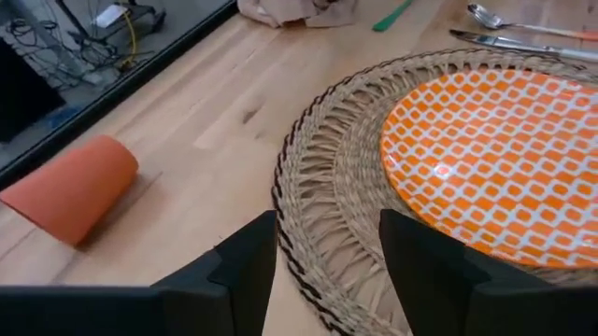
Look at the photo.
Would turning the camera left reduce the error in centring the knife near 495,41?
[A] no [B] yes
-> A
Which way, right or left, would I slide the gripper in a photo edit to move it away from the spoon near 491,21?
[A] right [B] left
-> B
